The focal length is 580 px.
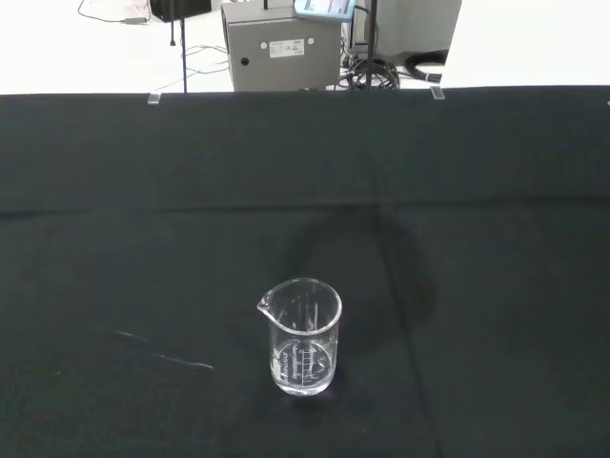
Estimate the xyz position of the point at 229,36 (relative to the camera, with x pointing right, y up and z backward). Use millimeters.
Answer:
(-268, 664, -2008)

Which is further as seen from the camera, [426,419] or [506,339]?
[506,339]

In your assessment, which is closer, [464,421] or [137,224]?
[464,421]

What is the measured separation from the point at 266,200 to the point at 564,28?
0.898 m

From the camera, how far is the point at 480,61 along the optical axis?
5.007 feet

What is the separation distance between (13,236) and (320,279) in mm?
389

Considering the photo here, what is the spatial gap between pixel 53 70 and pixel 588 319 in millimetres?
2595

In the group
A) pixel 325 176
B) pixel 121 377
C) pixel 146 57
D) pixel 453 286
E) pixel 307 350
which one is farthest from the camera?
pixel 146 57

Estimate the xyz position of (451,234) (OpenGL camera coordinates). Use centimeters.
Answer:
(18.4, -0.5, -74.8)

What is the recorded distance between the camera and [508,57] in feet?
4.751

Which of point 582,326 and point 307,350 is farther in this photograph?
point 582,326

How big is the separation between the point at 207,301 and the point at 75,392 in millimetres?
160

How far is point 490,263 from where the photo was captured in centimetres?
70.6

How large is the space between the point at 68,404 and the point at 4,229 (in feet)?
0.976

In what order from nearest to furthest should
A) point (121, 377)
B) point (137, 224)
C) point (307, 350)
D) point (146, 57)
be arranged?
point (307, 350) → point (121, 377) → point (137, 224) → point (146, 57)

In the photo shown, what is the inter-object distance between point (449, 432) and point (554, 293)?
0.767ft

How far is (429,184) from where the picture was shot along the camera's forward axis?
2.723 ft

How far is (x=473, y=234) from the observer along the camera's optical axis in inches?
29.49

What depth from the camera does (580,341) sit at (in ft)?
2.028

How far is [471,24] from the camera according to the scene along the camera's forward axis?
59.79 inches

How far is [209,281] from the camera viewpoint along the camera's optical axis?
2.221 ft

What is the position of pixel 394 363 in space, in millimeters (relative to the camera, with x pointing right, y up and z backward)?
(88, -135, -592)

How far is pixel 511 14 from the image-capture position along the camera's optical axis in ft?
4.614
